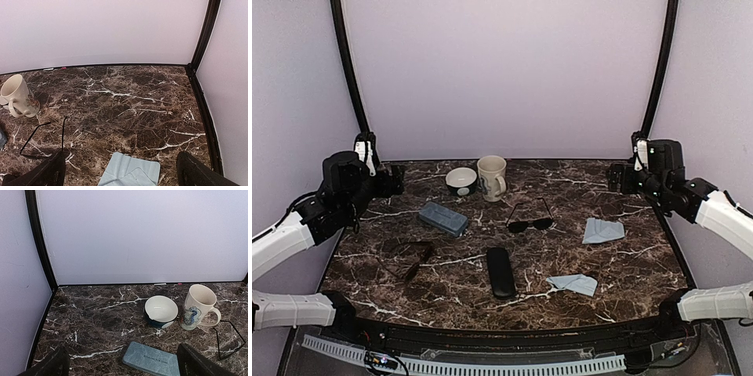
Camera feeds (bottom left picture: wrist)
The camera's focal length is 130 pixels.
Tell me the depth offset from the grey-blue case at (153, 359) to the bowl at (160, 310). (Unit: cm)

The bowl at (160, 310) sits 12.1 cm further back.

Tell me the depth offset from the surface at (9, 324) to the surface at (211, 293). (Unit: cm)

The surface at (211, 293) sits 6.8 cm further back.

Tell me the depth offset from the surface at (106, 349) to the surface at (152, 244). (Unit: cm)

The surface at (152, 244) sits 14.7 cm further back.

